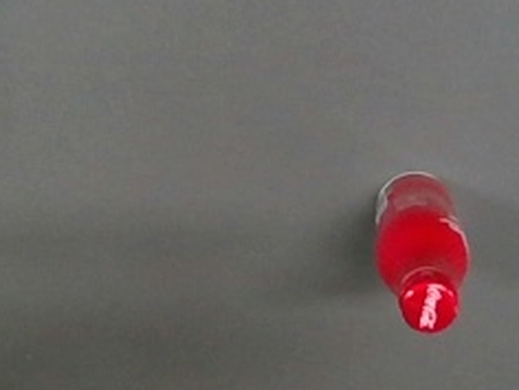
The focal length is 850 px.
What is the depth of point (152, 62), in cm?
57.0
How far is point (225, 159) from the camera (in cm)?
58.5
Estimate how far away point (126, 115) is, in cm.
58.1
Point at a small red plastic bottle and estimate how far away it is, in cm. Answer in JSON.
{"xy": [425, 261], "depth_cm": 43.2}
